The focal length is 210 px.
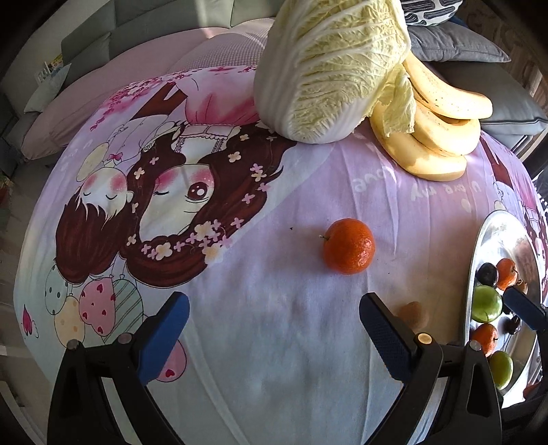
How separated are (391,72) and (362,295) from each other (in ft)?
0.560

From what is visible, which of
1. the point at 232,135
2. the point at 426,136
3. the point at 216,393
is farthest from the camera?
the point at 232,135

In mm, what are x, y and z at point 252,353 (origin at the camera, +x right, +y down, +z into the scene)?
(-15, 87, 136)

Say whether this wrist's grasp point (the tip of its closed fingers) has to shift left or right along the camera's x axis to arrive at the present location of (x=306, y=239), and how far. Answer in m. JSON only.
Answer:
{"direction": "right", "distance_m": 0.027}

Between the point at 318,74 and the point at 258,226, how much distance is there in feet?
0.412

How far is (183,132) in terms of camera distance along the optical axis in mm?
207

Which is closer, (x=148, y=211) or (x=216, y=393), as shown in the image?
(x=216, y=393)

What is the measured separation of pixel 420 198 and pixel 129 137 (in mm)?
358

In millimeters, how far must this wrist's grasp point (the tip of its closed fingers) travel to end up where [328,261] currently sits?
45

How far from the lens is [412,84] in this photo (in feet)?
0.397

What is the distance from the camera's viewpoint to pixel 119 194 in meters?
0.184

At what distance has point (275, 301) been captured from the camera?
0.493 ft

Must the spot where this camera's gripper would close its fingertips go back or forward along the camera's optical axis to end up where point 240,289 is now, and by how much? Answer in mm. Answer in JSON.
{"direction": "forward", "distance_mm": 23}

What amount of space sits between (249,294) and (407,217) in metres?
0.157

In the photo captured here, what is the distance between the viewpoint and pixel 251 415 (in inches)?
4.59

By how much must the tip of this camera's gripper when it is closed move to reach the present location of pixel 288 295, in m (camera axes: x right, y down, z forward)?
(0.012, 0.010, 0.021)

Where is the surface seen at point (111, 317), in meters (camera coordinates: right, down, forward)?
(-0.152, 0.077, 0.143)

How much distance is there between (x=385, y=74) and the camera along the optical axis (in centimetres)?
10.0

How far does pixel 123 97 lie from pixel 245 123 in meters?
0.304

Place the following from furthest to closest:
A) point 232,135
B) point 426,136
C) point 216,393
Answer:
1. point 232,135
2. point 426,136
3. point 216,393

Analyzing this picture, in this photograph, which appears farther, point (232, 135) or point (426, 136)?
point (232, 135)

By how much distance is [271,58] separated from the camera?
0.113m

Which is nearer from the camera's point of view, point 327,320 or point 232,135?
point 327,320

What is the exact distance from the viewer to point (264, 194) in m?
0.180

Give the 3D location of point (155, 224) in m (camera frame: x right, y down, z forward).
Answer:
(-0.111, -0.011, 0.176)

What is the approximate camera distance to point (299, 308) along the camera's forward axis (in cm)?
14.7

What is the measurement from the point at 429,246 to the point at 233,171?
0.657 feet
